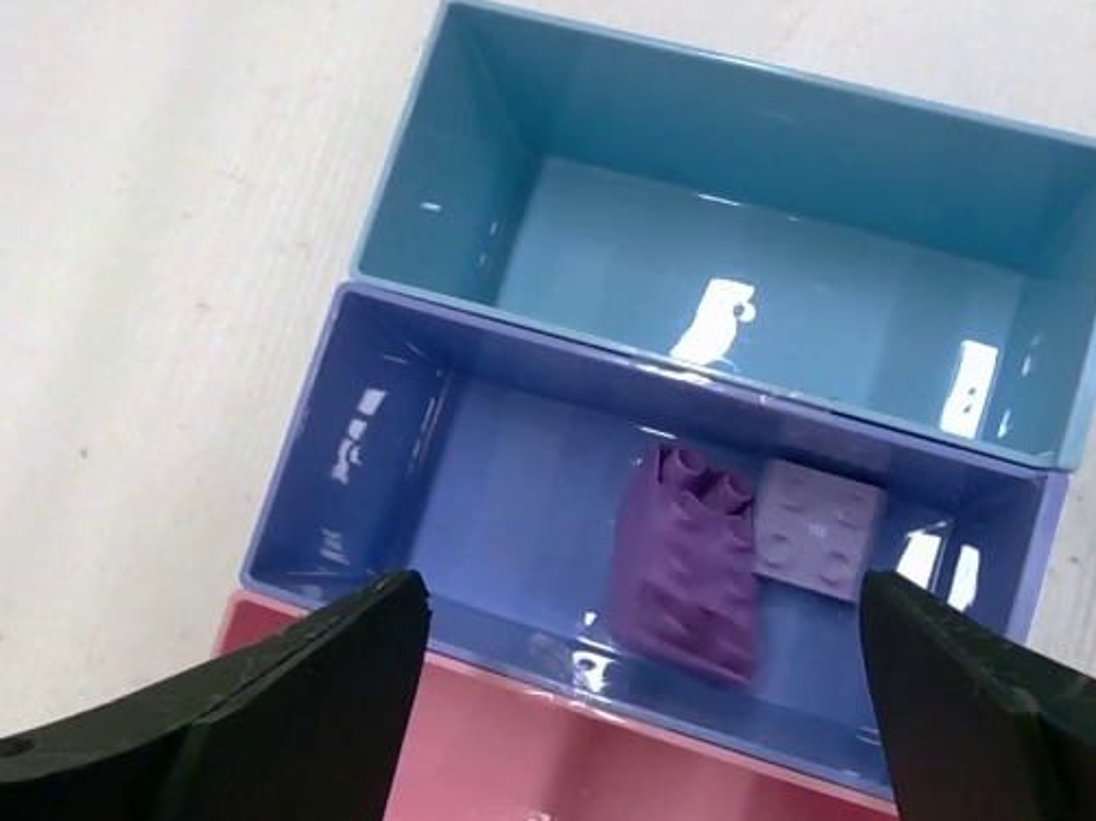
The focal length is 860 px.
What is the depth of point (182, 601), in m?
0.268
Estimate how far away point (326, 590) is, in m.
0.204
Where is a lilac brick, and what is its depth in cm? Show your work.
Pixel: (822, 525)
Edges: (756, 514), (870, 546)
Span in the image = √((870 − 756)² + (546 − 514)²) = 118 px
True span ≈ 3.2 cm
Depth = focal length × true span / span in the image = 860 × 3.2 / 118 = 23.3 cm
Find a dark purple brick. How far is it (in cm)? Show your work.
Pixel: (691, 551)
Edges: (680, 665), (693, 448)
Span in the image = √((693 − 680)² + (665 − 448)²) = 217 px
True span ≈ 5.8 cm
Depth = focal length × true span / span in the image = 860 × 5.8 / 217 = 23.0 cm
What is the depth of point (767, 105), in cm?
20.6
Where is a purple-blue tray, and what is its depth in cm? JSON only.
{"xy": [380, 474], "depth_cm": 23.5}
